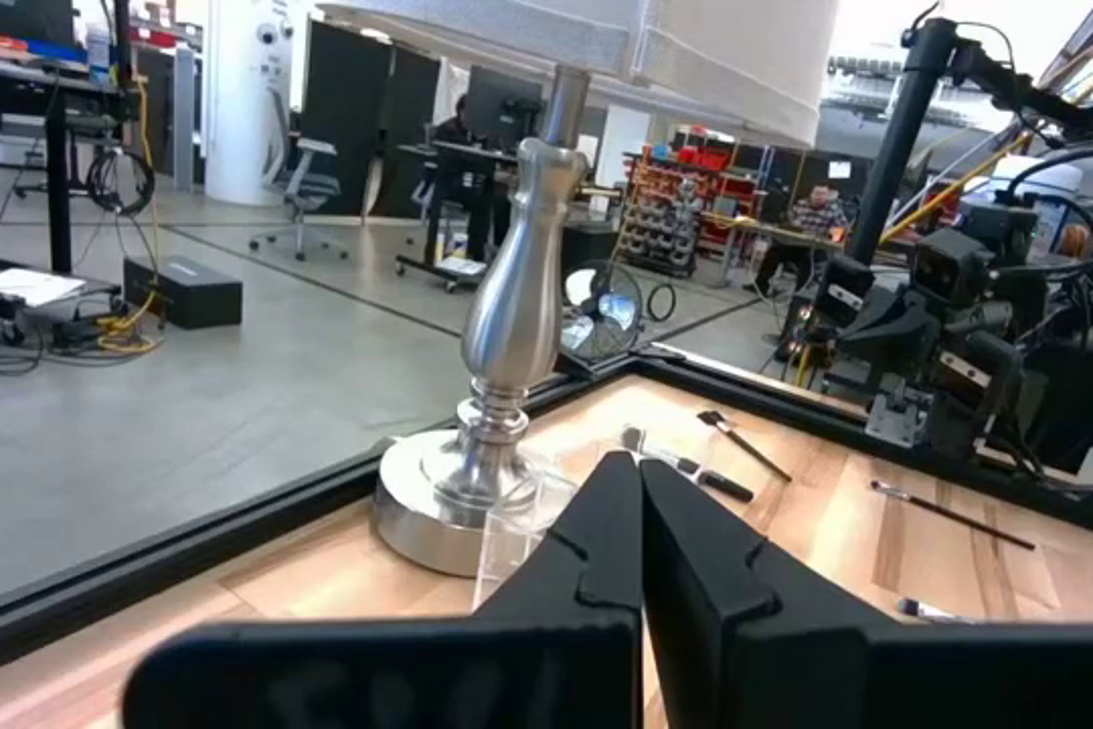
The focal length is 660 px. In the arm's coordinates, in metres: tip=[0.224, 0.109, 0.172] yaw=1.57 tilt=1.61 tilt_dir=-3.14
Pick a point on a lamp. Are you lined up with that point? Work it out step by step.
Lamp: pixel (505, 347)
Going straight down, the gripper lands: below the image
Gap right in the image ≈ -0.046 m
Gap up in the image ≈ 0.270 m
Image right, in the arm's axes = (cos(yaw), sin(yaw)) = (cos(1.57), sin(1.57)) = (0.001, 1.000)
Image up, in the arm's axes = (-sin(yaw), cos(yaw)) = (-1.000, 0.001)
Move = gap right × image right + gap up × image up = -0.046 × (0.001, 1.000) + 0.270 × (-1.000, 0.001) = (-0.270, -0.046) m
Target = tip + move = (0.224, 0.109) + (-0.270, -0.046) = (-0.046, 0.063) m
Length of the move = √((-0.270)² + (-0.046)²) = 0.274 m
Lined up (within 0.02 m)? 0.274 ≥ 0.02, so no
